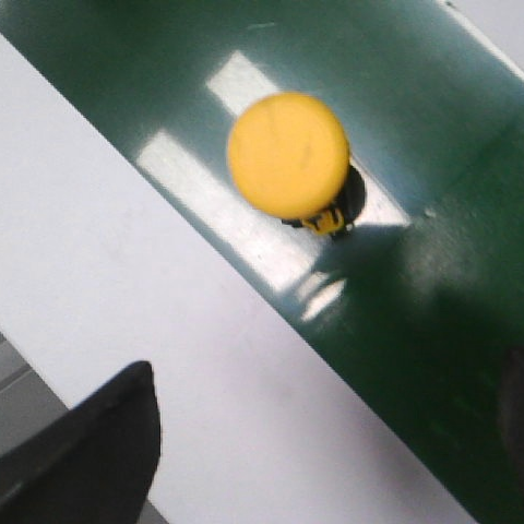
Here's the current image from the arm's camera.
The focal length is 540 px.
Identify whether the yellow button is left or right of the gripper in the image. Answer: left
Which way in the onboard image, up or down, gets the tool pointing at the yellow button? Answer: up
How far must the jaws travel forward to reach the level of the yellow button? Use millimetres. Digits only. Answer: 52
